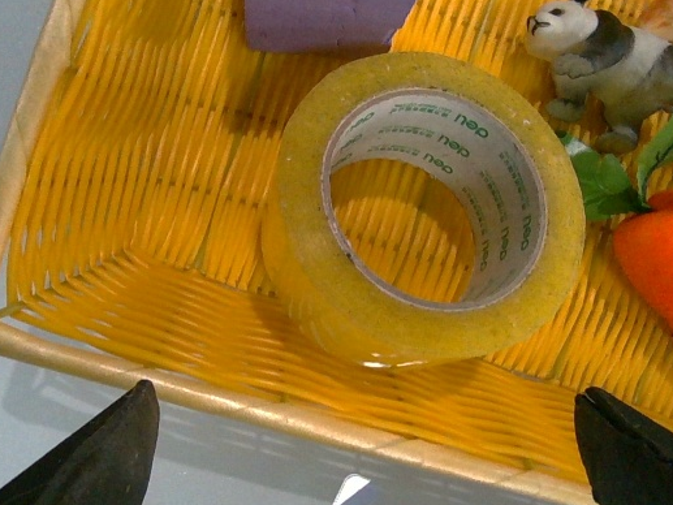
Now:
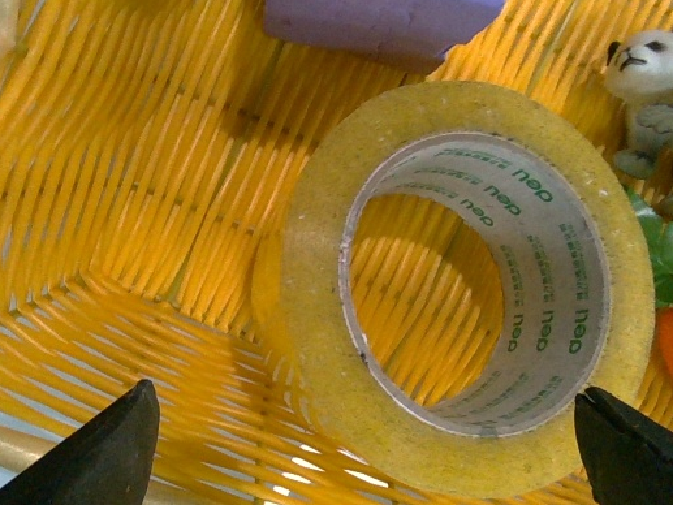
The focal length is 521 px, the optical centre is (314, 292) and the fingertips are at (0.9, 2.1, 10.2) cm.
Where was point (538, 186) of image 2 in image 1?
[475, 126]
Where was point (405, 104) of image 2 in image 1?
[358, 73]
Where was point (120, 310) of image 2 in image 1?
[158, 276]
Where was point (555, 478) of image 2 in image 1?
[517, 339]
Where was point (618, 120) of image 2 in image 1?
[548, 79]
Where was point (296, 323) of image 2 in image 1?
[293, 234]
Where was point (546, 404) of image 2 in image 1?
[503, 286]
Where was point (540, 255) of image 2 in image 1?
[492, 186]
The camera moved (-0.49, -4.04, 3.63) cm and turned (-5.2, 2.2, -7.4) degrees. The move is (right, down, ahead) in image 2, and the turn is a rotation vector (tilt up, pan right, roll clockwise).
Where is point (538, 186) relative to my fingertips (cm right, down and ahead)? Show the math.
Match in image 1: (475, 126)
Lens distortion: small
Corrected for the turn = (475, 126) rotated by (5.2, -2.2, 7.4) degrees = (482, 96)
Disparity in y = 96 - 186 = -90 px
Pixels from centre = 96 - 292 = -196 px
Depth = (focal length * move down - pixels from centre * move ahead) / disparity = (521 * (-4.04) - (-196) * 3.63) / (-90) = (-2104.84 - (-711.48)) / (-90) = -1393.36 / (-90) = 15.5 cm
Right of the camera = (x - centre x) * depth / focal length = (538 - 314) * 15.5 / 521 = 6.7 cm
Down from the camera = (y - centre y) * depth / focal length = (186 - 292) * 15.5 / 521 = -3.2 cm
From the fingertips = (right, down, depth) - fingertips = (6.7, -3.2, 15.5) - (0.9, 2.1, 10.2) = (5.8, -5.3, 5.3) cm
Is that point where the fingertips would close? no
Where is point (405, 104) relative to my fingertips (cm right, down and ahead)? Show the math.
Match in image 1: (358, 73)
Lens distortion: small
Corrected for the turn = (358, 73) rotated by (5.2, -2.2, 7.4) degrees = (371, 23)
Disparity in y = 23 - 104 = -81 px
Pixels from centre = 23 - 292 = -269 px
Depth = (focal length * move down - pixels from centre * move ahead) / disparity = (521 * (-4.04) - (-269) * 3.63) / (-81) = (-2104.84 - (-976.47)) / (-81) = -1128.37 / (-81) = 13.9 cm
Right of the camera = (x - centre x) * depth / focal length = (405 - 314) * 13.9 / 521 = 2.4 cm
Down from the camera = (y - centre y) * depth / focal length = (104 - 292) * 13.9 / 521 = -5.0 cm
From the fingertips = (right, down, depth) - fingertips = (2.4, -5.0, 13.9) - (0.9, 2.1, 10.2) = (1.5, -7.1, 3.7) cm
Is that point where the fingertips would close? no
